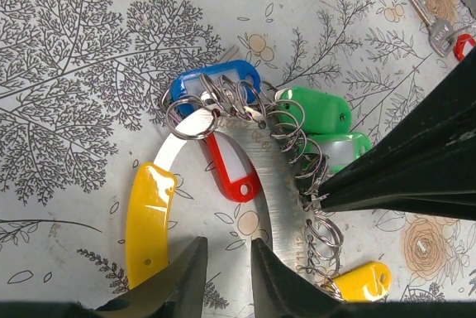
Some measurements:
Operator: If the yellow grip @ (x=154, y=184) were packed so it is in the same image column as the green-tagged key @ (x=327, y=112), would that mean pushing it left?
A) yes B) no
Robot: B) no
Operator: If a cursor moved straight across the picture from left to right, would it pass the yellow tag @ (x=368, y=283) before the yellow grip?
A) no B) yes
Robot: A) no
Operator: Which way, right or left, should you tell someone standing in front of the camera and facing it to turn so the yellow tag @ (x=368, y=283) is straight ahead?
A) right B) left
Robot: B) left
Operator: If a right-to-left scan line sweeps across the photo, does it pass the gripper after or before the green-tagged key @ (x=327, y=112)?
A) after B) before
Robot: A) after
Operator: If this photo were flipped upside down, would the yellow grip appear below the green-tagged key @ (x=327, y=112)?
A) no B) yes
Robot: A) no
